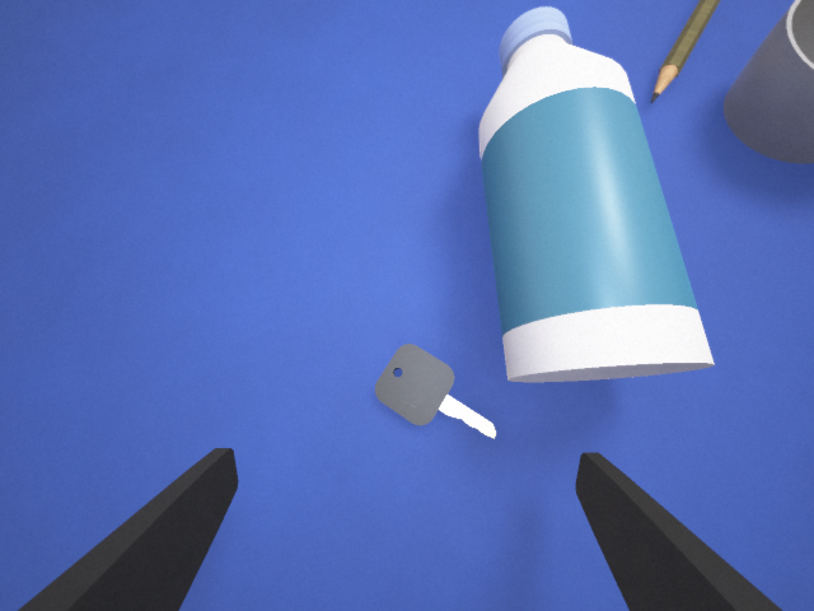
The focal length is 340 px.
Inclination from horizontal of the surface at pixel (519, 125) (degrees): 42°
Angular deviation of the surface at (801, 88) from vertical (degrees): 3°
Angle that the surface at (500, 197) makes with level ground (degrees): 68°
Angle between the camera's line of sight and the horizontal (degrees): 72°
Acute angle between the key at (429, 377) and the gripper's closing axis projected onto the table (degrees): 32°
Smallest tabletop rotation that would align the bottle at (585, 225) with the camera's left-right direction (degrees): 88°
